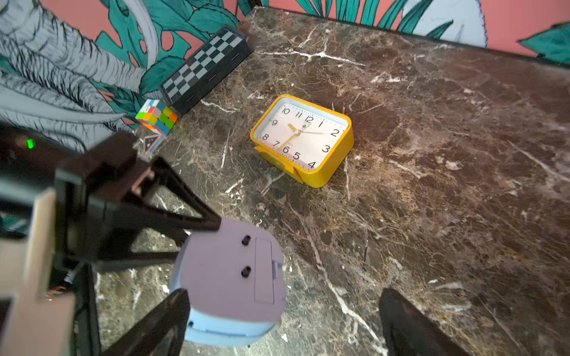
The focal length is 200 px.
sideways alignment to the yellow clock: Right by 31 mm.
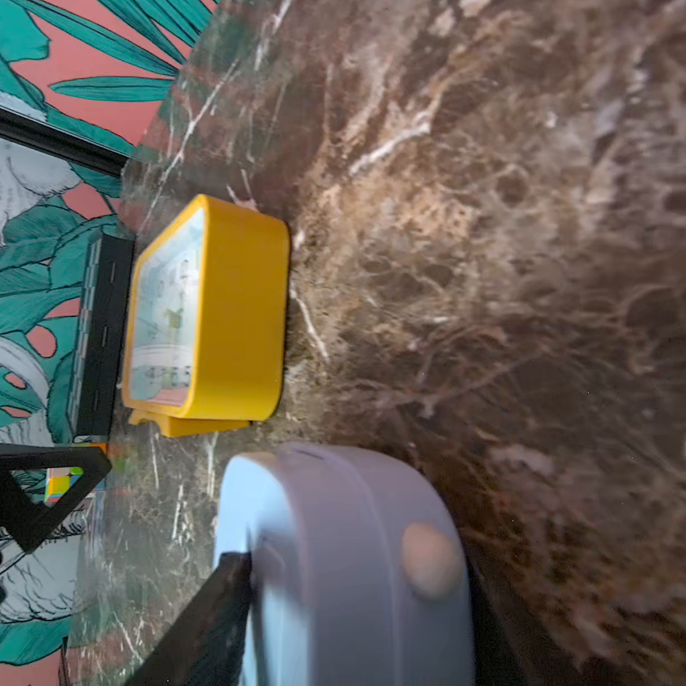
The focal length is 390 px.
sideways alignment to the yellow clock: Left by 54 mm.
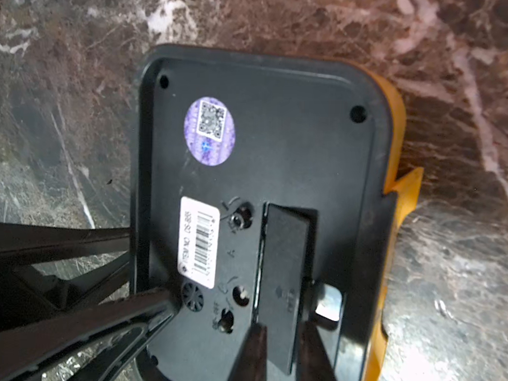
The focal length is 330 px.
sideways alignment to the battery cover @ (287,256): Right by 2 mm.
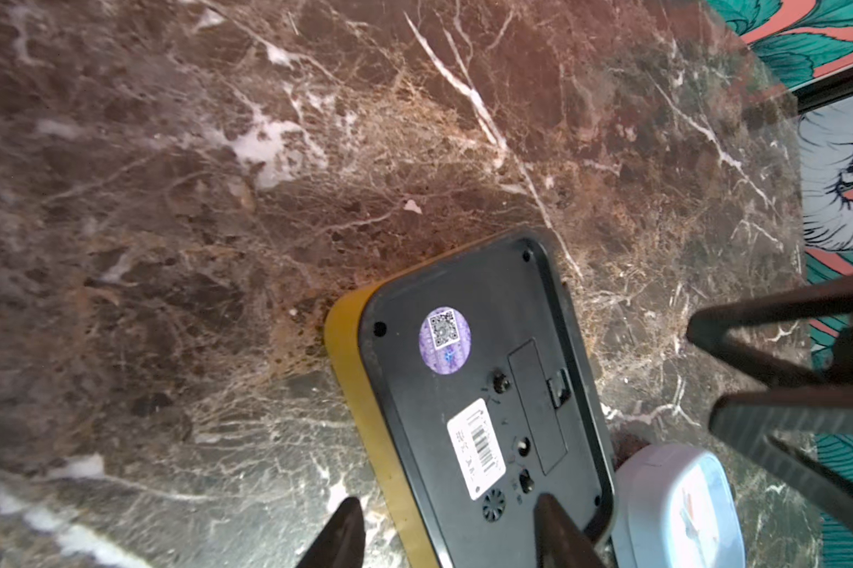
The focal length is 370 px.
sideways alignment to the white barcode label: Right by 14 mm.
